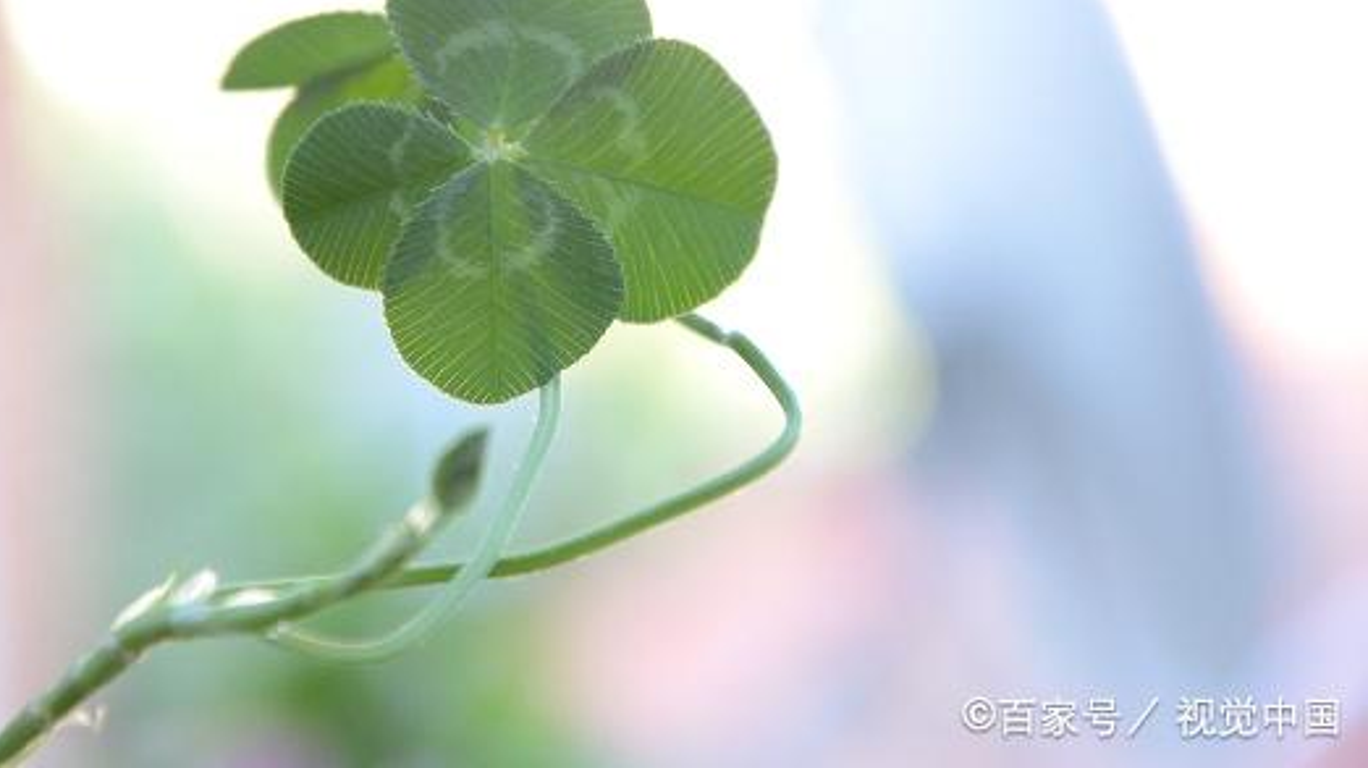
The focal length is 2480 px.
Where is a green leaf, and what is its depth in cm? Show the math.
Location: (661, 171)
Edges: (617, 53), (711, 297)
Apparent size = sqrt((711 - 617)**2 + (297 - 53)**2) = 261 px
True size ~ 1.9 cm
Distance from the camera = focal length * true size / apparent size = 2480 * 1.9 / 261 = 18.1 cm
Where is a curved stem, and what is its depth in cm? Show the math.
Location: (648, 512)
Edges: (250, 585), (795, 397)
Apparent size = sqrt((795 - 250)**2 + (585 - 397)**2) = 577 px
True size ~ 4.1 cm
Distance from the camera = focal length * true size / apparent size = 2480 * 4.1 / 577 = 17.6 cm
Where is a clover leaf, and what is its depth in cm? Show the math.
Location: (509, 153)
Edges: (263, 38), (745, 263)
Apparent size = sqrt((745 - 263)**2 + (263 - 38)**2) = 532 px
True size ~ 3.9 cm
Distance from the camera = focal length * true size / apparent size = 2480 * 3.9 / 532 = 18.2 cm
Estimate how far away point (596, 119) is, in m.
0.182
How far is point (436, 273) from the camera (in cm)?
17.9
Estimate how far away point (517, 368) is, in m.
0.179
